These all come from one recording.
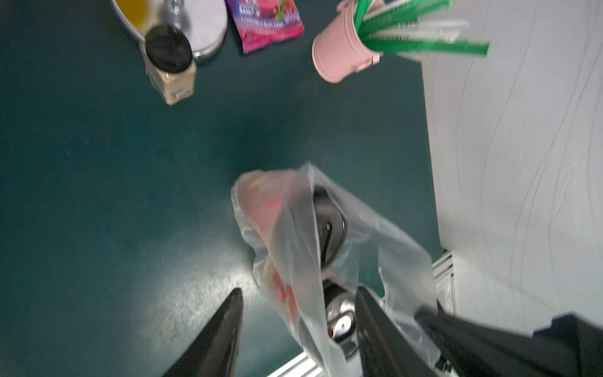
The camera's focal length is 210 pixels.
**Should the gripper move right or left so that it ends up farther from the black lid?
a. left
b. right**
b

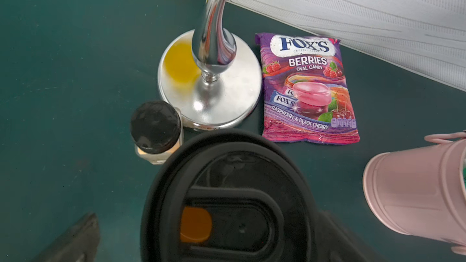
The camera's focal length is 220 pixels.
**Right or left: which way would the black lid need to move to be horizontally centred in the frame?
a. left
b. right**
b

